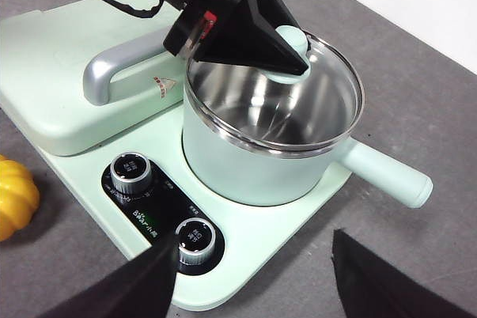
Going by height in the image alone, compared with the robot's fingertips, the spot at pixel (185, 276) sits lower.
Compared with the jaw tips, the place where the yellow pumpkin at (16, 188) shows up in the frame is higher.
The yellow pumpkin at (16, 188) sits 0.311m from the camera.
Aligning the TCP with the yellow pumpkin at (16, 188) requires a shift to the left.
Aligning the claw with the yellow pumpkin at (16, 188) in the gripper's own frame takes 0.208m to the left and 0.065m down.
